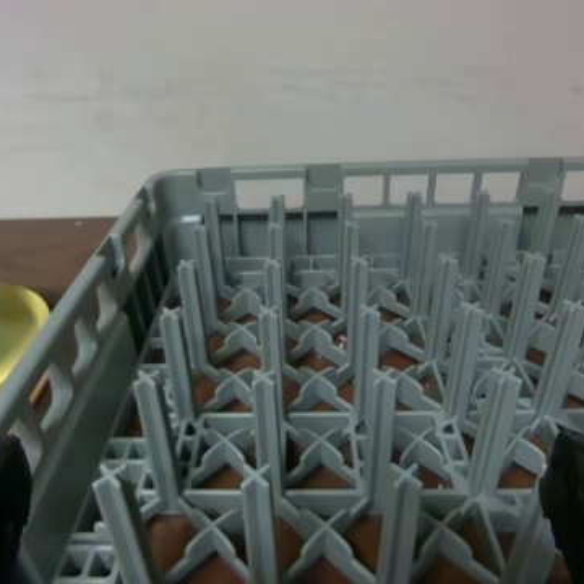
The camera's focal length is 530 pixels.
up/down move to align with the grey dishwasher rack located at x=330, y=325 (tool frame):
118 mm down
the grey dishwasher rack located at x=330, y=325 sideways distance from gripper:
38 mm to the right
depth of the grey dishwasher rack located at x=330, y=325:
398 mm
